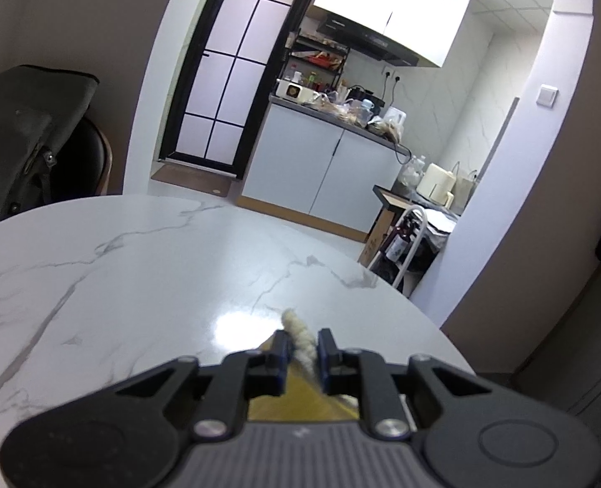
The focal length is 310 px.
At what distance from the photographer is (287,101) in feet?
5.64

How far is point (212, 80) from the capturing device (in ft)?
6.78

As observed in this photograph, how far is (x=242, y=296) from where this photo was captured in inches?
10.66

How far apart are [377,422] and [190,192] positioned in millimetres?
2157

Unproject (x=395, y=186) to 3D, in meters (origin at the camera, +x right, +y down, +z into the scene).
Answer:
(0.677, -0.414, 2.107)

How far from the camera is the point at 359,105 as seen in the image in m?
1.95

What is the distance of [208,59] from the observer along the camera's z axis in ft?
6.46

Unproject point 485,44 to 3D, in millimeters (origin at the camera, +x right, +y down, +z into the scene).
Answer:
(1616, -1790, 1920)

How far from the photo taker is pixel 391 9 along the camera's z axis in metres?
1.52

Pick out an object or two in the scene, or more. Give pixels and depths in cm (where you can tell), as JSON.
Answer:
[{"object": "kitchen counter", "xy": [337, 121], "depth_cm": 180.1}, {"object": "black-framed glass door", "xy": [225, 73]}, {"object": "pale yellow towel", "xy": [300, 339]}, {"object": "dark bag", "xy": [16, 136]}]

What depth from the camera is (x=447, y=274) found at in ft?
3.68

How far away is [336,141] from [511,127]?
1140 mm

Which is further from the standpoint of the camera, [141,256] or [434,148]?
[434,148]

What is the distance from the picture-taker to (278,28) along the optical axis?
6.258 ft

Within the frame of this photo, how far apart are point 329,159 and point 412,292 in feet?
3.42

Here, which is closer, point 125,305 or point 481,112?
point 125,305

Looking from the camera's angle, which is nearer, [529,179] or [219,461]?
[219,461]

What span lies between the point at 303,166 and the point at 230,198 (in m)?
0.58
